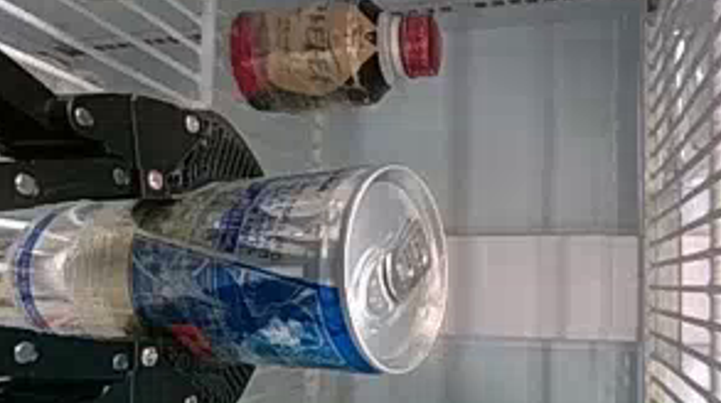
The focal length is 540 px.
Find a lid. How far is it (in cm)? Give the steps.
Position in the image: (419, 28)
Endpoints: (420, 15), (420, 74)
Size in the image = 74 - 15 = 59 px
True size ~ 3.4 cm
Depth = focal length * true size / size in the image = 540 * 3.4 / 59 = 31.1 cm
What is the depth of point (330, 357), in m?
0.136
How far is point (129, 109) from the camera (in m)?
0.132
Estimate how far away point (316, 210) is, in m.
0.127
